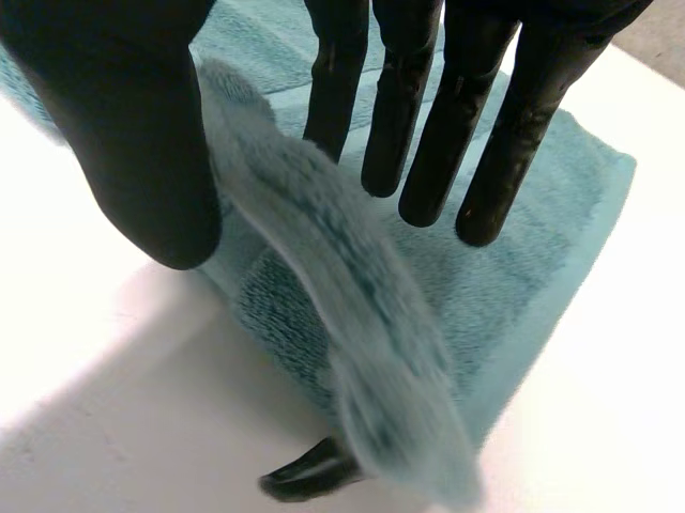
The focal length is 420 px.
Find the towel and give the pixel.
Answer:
[321, 246]

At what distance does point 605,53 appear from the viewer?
1.895ft

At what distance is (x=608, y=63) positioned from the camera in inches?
21.95

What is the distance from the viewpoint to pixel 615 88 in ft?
1.68

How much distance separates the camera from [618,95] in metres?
0.50

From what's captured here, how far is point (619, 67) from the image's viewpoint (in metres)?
0.56
